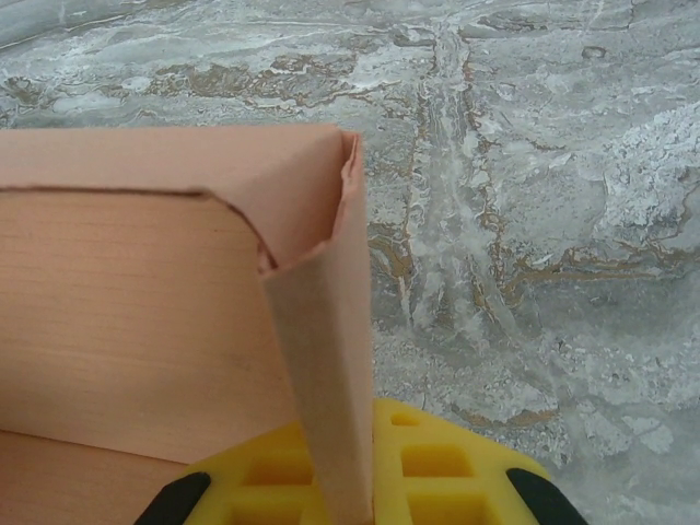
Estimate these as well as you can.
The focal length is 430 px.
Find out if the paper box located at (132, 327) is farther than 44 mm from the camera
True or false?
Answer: True
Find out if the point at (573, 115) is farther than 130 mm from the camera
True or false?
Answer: True
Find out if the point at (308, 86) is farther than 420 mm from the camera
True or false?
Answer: False
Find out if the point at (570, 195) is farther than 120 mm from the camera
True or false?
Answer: True
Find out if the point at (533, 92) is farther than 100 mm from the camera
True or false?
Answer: True
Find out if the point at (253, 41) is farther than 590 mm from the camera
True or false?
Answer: False
